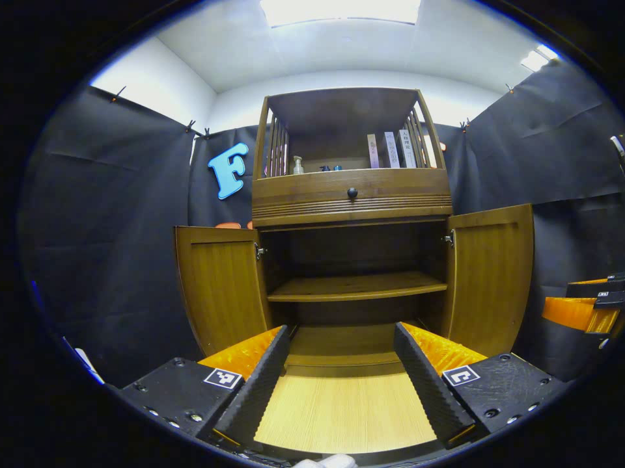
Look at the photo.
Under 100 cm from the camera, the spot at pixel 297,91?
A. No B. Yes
B
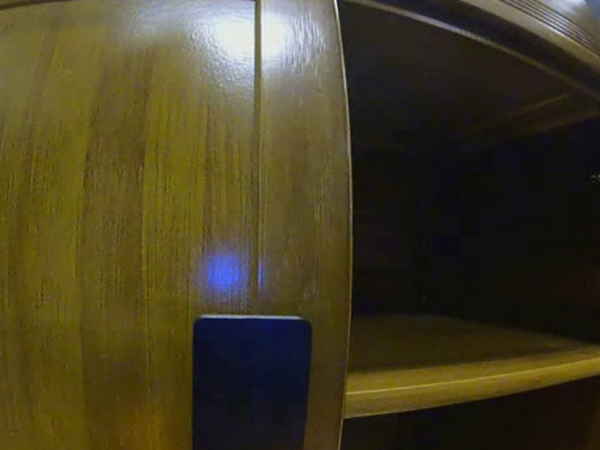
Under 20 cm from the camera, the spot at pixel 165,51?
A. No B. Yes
B
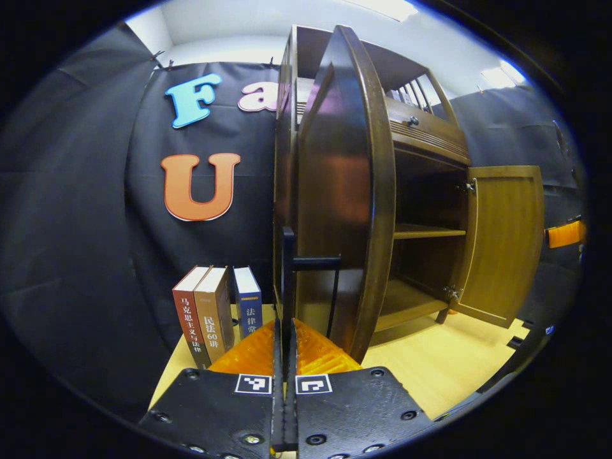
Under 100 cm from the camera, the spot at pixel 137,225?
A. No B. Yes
B
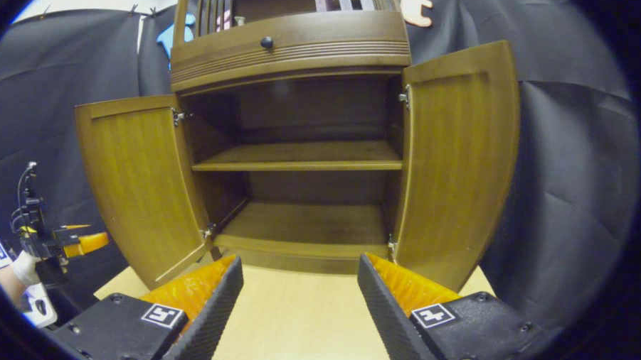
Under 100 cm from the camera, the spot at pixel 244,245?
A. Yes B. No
A
